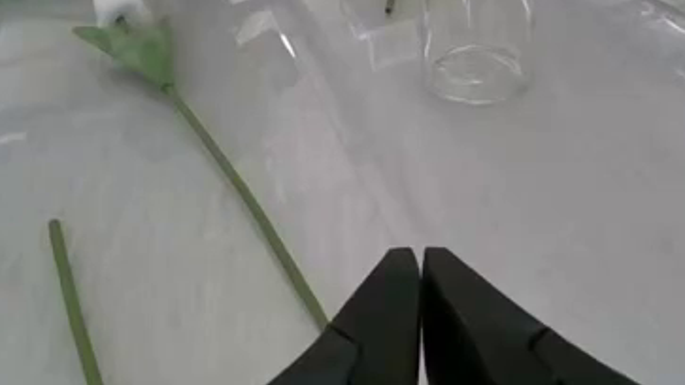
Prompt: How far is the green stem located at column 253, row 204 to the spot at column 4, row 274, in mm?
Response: About 107 mm

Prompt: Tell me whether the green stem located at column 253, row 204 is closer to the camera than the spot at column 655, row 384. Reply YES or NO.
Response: NO

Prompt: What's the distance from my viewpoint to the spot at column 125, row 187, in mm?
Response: About 291 mm

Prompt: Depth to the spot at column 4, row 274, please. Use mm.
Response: About 259 mm

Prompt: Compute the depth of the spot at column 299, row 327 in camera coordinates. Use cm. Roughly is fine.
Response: About 22 cm

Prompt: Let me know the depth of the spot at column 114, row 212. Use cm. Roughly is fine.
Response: About 28 cm

